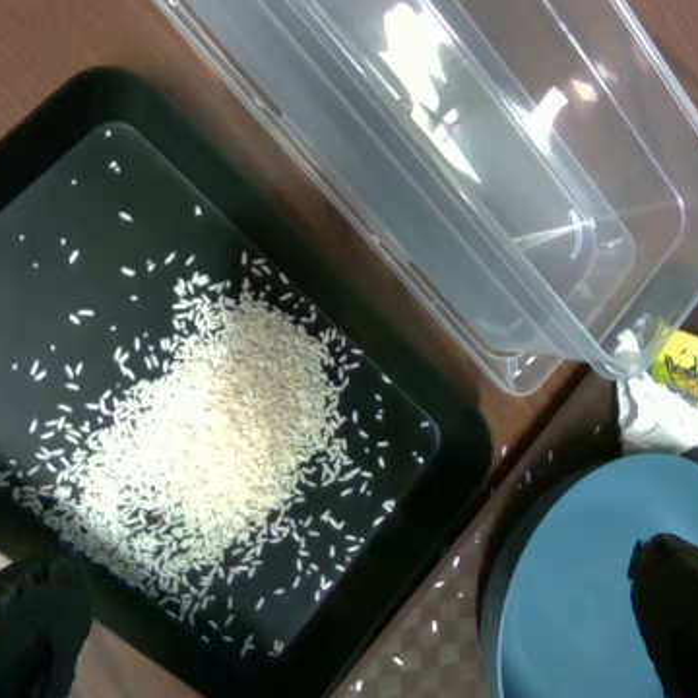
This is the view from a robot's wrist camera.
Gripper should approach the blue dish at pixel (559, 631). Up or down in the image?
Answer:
down
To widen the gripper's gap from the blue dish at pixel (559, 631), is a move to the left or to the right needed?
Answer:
left
